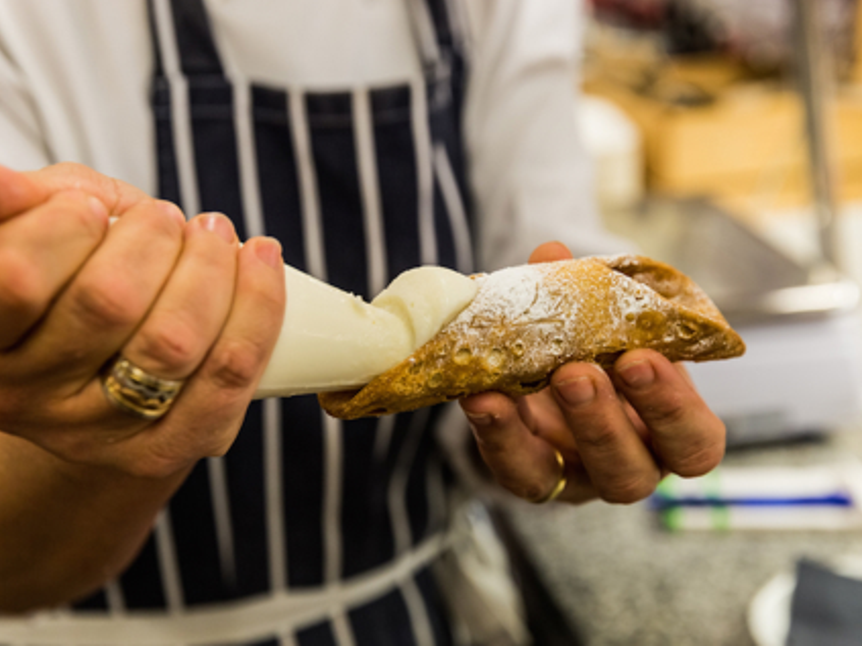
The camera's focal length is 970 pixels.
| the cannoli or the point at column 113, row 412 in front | point at column 113, row 412 |
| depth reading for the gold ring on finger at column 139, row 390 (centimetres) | 25.4 |
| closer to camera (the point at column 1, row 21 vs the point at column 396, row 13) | point at column 1, row 21 |
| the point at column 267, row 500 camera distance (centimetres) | 46.6 |
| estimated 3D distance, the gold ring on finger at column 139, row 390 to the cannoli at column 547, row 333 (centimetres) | 13.5 |
